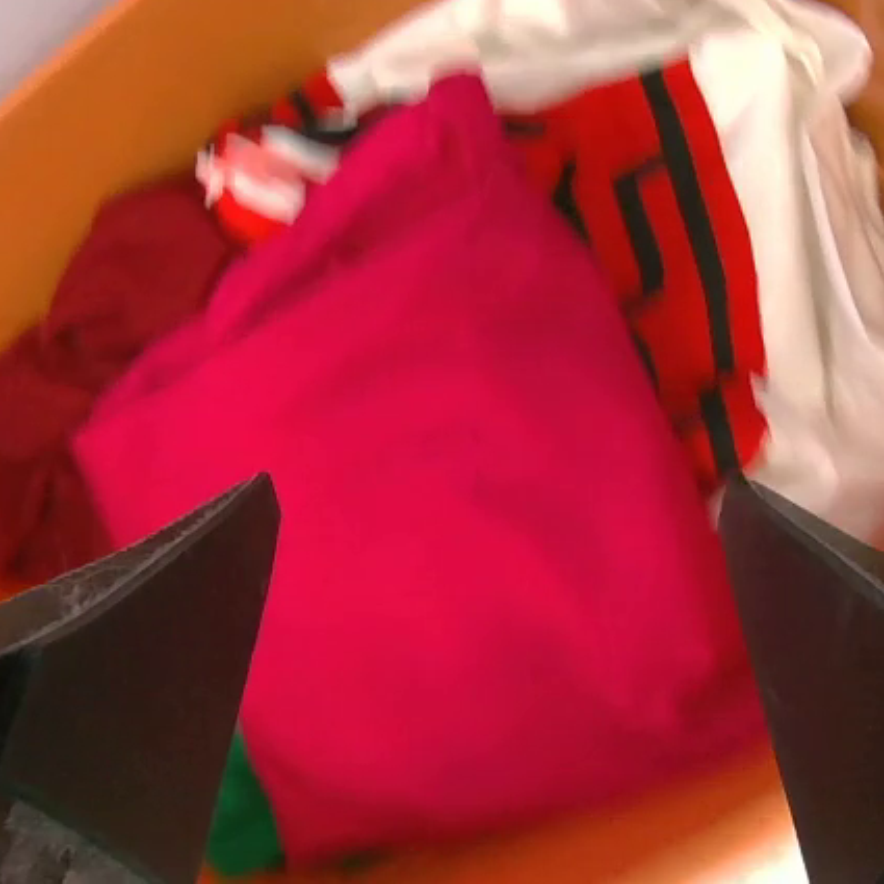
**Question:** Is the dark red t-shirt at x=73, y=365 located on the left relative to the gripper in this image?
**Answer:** yep

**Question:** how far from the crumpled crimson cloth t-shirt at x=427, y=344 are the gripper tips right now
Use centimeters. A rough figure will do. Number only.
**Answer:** 9

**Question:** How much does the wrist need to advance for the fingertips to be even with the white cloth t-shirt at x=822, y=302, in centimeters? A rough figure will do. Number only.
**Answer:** 9

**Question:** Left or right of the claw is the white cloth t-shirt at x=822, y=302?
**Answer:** right

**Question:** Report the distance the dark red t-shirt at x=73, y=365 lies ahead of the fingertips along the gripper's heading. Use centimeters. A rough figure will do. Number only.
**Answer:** 12

